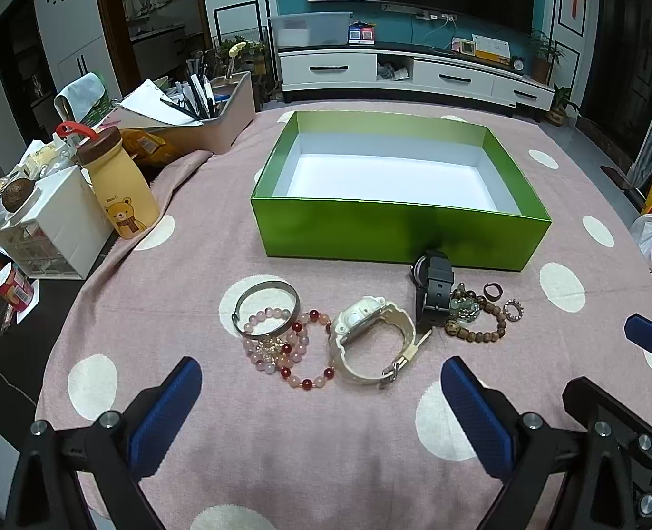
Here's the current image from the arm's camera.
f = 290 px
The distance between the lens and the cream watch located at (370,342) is 22.8 centimetres.
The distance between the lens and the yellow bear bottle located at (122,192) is 28.1 centimetres.
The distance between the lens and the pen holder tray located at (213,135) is 41.3 centimetres.
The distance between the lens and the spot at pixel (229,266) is 28.5 centimetres.
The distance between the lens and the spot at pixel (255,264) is 28.5 centimetres.
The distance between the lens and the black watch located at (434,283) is 20.3 centimetres.
